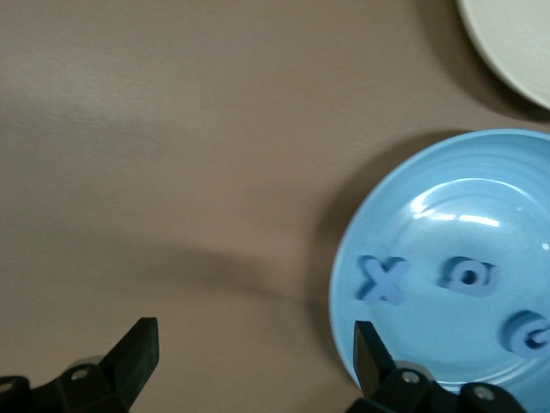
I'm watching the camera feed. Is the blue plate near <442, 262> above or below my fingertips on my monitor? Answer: Above
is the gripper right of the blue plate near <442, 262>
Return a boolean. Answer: False
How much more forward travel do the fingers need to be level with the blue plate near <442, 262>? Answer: 2.3 inches
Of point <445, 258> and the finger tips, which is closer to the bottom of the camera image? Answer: The finger tips
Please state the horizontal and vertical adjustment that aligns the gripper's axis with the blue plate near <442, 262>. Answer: Right: 4.7 inches, up: 0.9 inches
